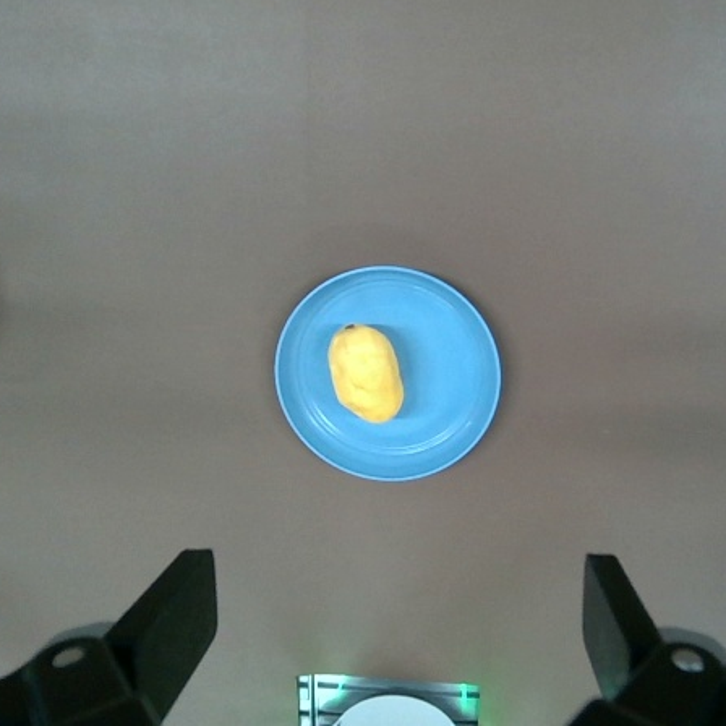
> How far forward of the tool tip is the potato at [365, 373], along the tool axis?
Still 350 millimeters.
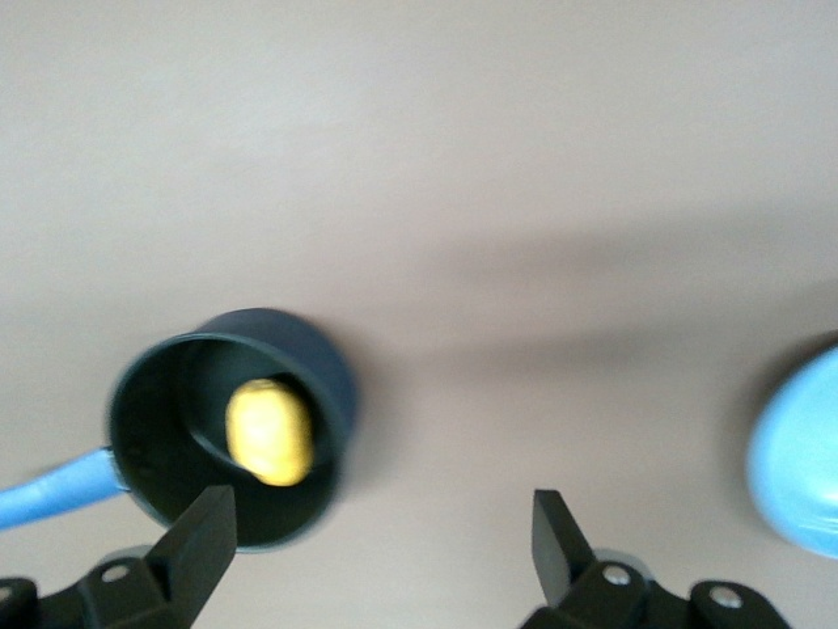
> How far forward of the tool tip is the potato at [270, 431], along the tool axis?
Still 211 millimeters.
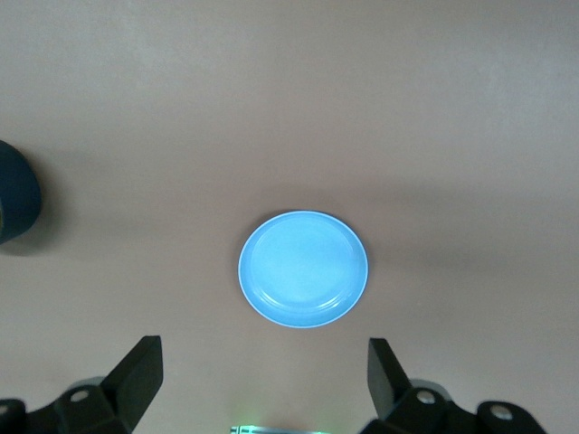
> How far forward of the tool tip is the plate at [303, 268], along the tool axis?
Still 384 millimeters.
